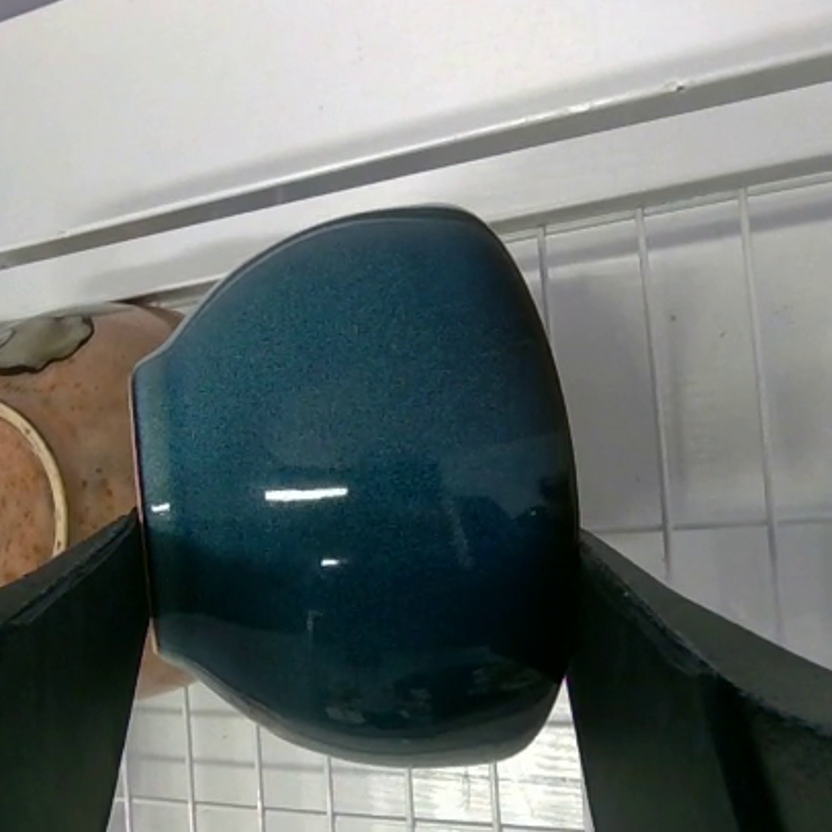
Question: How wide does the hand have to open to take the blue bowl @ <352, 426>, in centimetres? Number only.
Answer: 7.1

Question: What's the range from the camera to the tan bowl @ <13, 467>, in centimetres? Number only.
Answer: 21.1

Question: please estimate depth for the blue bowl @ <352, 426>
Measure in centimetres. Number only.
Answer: 12.4

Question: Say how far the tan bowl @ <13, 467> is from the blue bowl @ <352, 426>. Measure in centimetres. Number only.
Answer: 12.9

